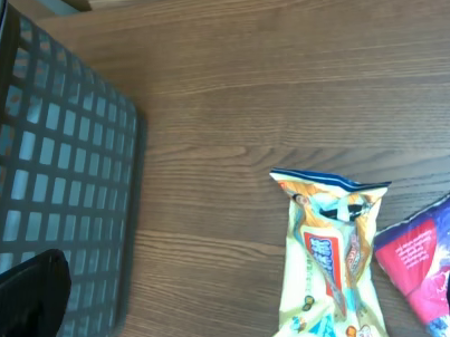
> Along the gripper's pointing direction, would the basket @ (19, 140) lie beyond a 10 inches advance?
No.
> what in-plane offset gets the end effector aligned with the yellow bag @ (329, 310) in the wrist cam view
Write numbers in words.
Three inches right / ten inches down.
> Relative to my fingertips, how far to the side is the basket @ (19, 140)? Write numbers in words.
Eight inches left.
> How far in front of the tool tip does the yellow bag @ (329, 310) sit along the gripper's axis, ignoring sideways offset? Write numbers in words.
Eight inches.
